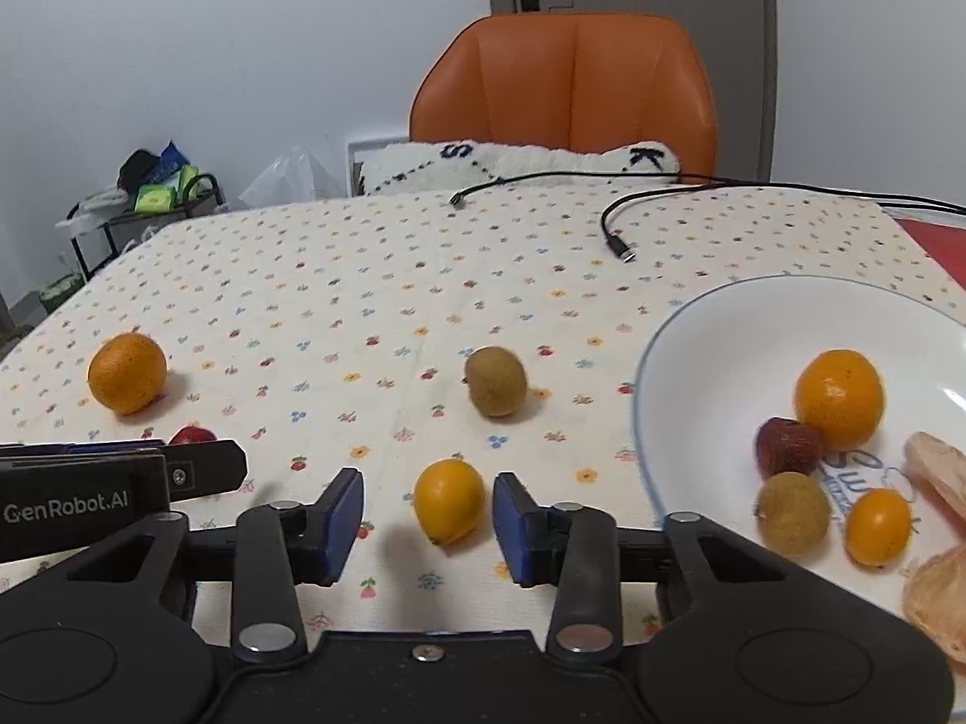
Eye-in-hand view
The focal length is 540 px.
Prompt: If the image were rotated by 180 degrees, would the brown-green fruit at [494, 372] lie to the right or left of the small orange fruit at [840, 388]?
Response: right

Prompt: Suppose the robot wants the white plate at [724, 362] dead centre in its view. Should it rotate the camera left or right?
Response: right

Prompt: False or true: from the camera, it is false that the brown-green fruit at [494, 372] is right of the small orange fruit at [840, 388]?
Response: true

